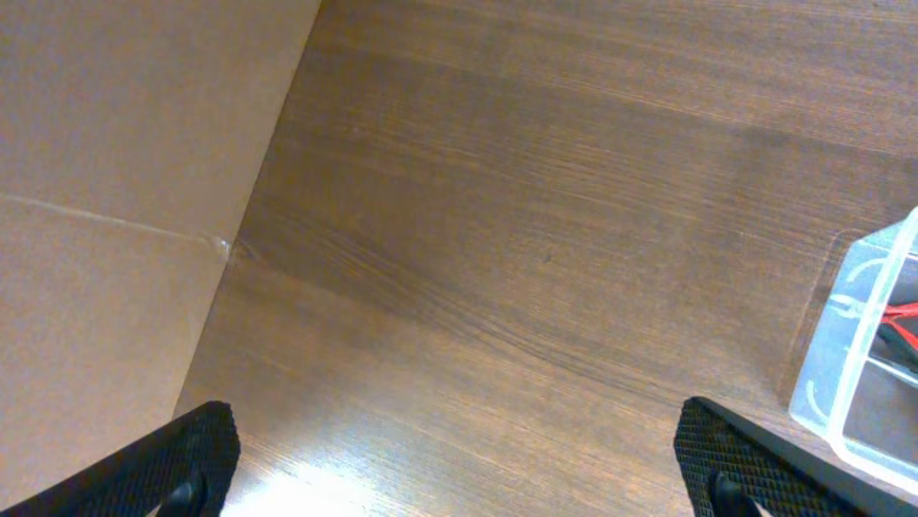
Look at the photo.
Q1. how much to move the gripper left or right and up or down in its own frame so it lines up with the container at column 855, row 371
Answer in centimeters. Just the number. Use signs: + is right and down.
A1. (+25.9, +12.6)

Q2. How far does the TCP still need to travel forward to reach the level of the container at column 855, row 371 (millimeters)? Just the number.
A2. 169

